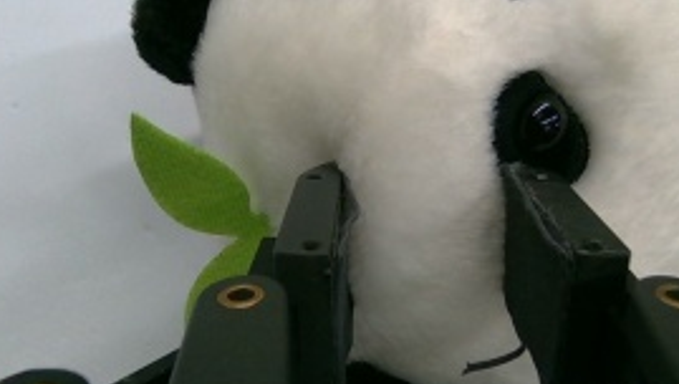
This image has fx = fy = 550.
Input: How far back from the lens is point 29,140, in cm? Format: JSON
Output: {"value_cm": 17.2}
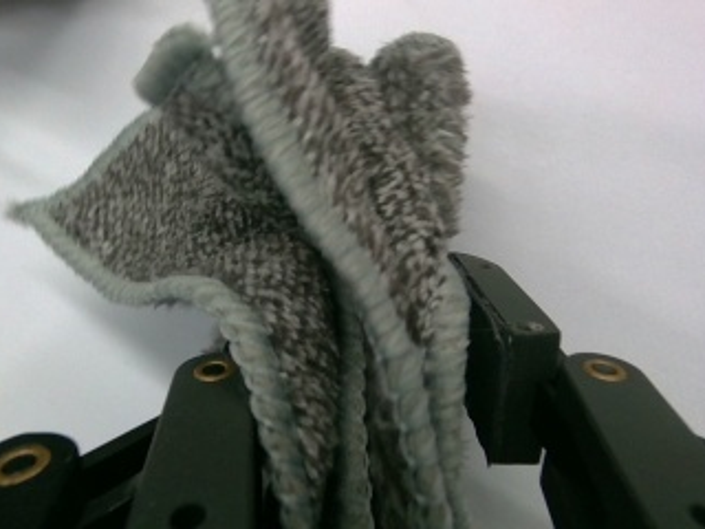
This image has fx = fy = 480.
Input: How far back from the lens is point 95,139, in cm? Format: JSON
Output: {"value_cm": 17.2}
